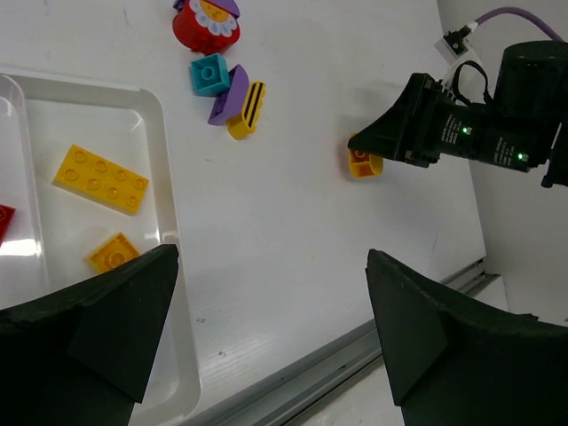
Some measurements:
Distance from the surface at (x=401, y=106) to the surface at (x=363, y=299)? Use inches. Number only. 10.3
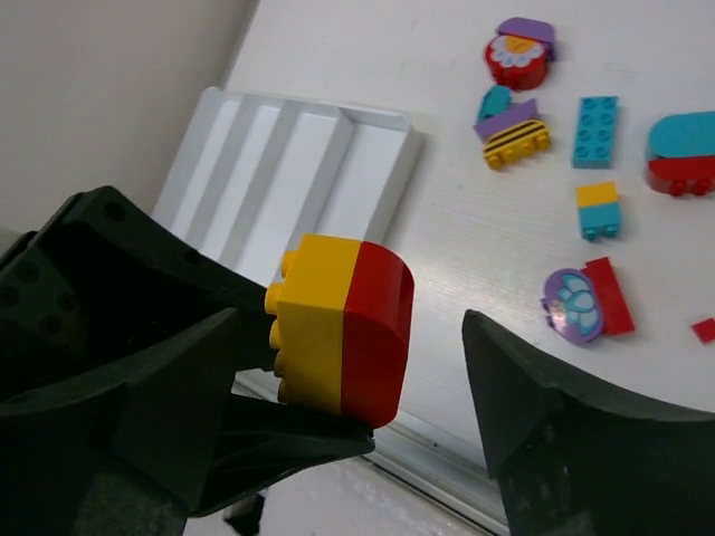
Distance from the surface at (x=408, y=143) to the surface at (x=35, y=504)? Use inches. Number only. 17.6
